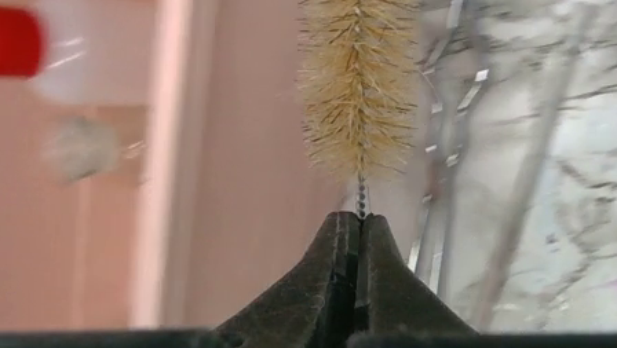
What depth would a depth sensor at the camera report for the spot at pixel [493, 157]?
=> 28 cm.
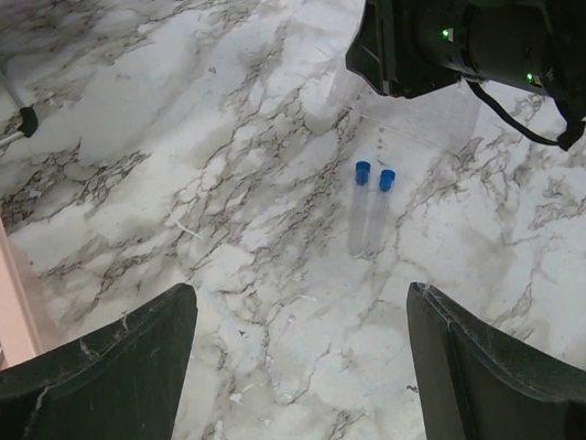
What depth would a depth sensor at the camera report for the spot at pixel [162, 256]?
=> 38 cm.
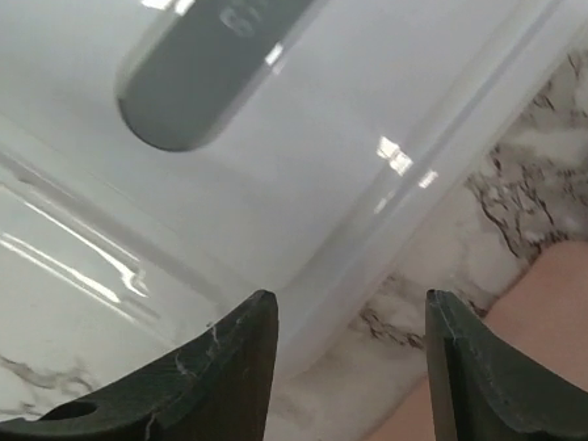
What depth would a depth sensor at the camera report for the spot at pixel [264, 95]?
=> 22 cm.
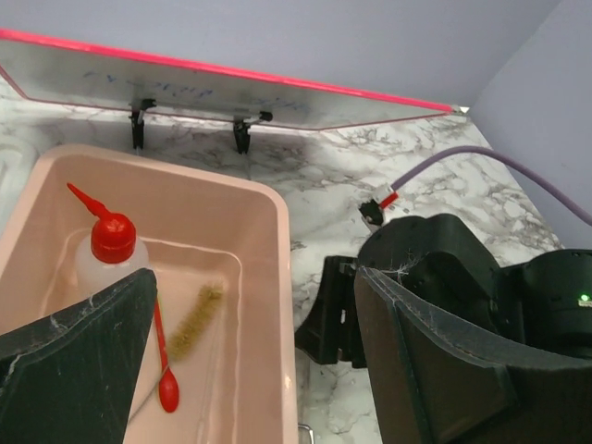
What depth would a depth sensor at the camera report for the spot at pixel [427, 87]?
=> 90 cm.
